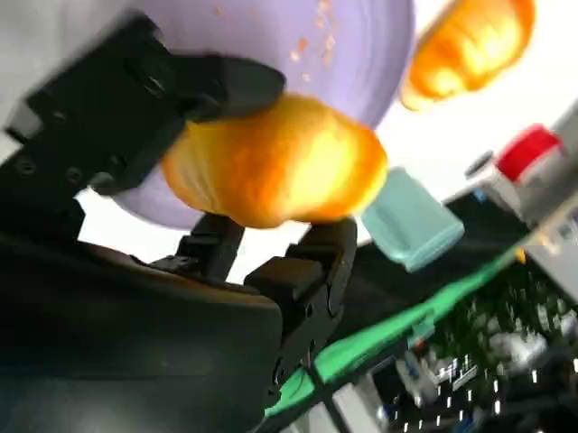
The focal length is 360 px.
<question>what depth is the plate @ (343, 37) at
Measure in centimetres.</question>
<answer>~21.1 cm</answer>
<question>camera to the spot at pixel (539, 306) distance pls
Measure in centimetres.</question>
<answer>~309.2 cm</answer>
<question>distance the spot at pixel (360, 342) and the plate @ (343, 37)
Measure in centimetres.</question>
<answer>~71.9 cm</answer>
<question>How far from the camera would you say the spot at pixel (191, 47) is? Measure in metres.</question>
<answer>~0.167 m</answer>
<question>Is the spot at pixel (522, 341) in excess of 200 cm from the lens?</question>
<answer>yep</answer>
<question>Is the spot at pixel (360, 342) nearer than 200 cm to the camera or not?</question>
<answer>yep</answer>
